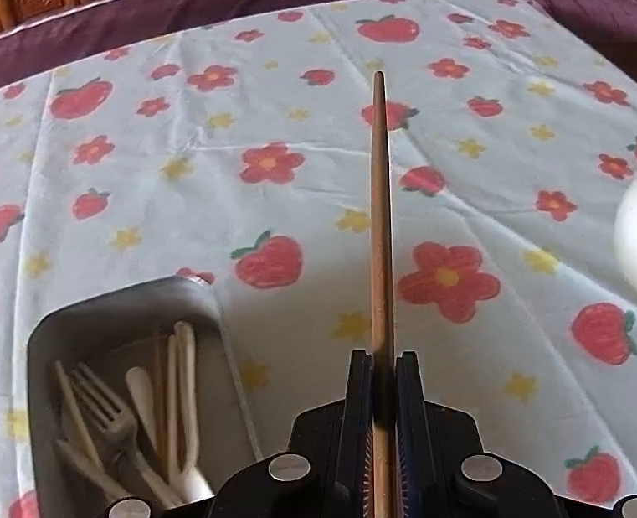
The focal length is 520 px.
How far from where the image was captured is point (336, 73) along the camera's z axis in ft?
1.733

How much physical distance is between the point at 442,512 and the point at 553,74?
57.5 centimetres

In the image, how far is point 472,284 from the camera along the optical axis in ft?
1.132

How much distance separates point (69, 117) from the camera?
512 millimetres

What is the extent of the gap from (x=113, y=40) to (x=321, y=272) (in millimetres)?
776

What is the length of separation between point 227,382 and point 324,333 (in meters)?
0.070

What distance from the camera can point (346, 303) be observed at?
34.2 cm

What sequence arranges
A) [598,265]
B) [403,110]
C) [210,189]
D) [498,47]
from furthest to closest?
[498,47] > [403,110] > [210,189] > [598,265]

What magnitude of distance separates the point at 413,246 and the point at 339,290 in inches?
2.59

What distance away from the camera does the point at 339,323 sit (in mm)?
332

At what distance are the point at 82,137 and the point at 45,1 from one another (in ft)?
2.839

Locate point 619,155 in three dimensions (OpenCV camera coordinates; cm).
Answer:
(28.6, -9.9, 42.7)

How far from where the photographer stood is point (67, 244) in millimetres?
391

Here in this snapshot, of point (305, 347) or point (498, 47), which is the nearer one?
point (305, 347)

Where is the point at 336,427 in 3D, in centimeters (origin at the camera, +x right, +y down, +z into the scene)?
(0.3, 3.2, 9.5)

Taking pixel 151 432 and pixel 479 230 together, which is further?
pixel 479 230

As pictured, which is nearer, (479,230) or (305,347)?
(305,347)

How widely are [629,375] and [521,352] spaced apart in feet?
0.255

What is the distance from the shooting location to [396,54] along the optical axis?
1.817 ft

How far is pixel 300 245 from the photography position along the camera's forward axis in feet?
1.236

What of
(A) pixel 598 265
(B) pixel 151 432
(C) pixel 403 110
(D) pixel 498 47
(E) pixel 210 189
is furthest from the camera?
(D) pixel 498 47

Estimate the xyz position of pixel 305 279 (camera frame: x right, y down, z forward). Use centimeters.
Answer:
(-0.9, 1.4, 35.6)

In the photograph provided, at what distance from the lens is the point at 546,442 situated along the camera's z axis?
268 millimetres
